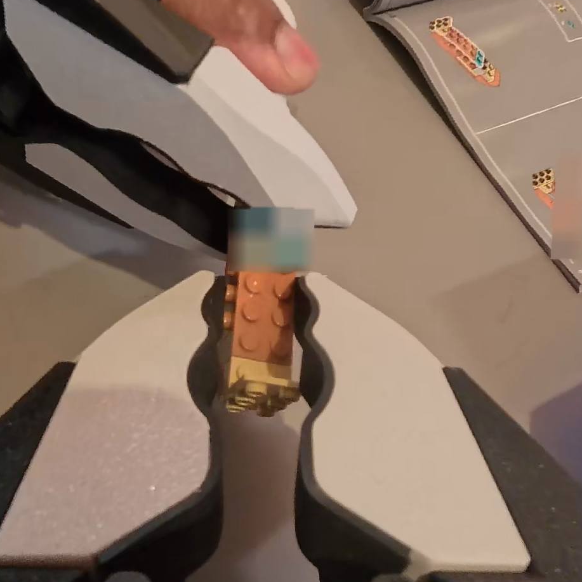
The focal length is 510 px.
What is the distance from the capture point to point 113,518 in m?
0.064

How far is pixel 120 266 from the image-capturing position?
20.8 cm

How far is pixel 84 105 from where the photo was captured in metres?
0.126

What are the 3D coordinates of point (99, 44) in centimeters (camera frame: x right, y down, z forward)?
(-4.0, -5.1, 10.7)

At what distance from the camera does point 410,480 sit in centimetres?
7.3

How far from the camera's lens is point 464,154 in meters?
0.275

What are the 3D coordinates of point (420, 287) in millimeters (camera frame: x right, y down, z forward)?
(56, -1, 233)

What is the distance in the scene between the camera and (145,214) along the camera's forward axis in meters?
0.162

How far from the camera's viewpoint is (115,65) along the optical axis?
4.35 inches

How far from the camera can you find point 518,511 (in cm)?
7.0

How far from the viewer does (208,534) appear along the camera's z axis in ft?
0.234
